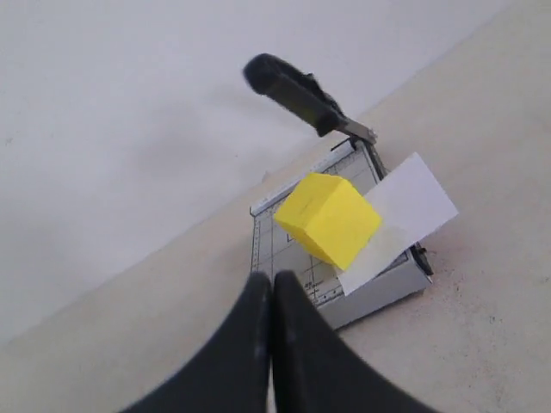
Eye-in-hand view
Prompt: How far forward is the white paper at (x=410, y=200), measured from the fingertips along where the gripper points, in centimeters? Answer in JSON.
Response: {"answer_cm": 25.7}

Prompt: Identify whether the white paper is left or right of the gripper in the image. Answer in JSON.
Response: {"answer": "right"}

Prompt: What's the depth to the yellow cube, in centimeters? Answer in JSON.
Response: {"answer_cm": 36.6}

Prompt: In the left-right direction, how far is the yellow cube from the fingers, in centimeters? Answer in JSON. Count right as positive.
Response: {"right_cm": 4.7}

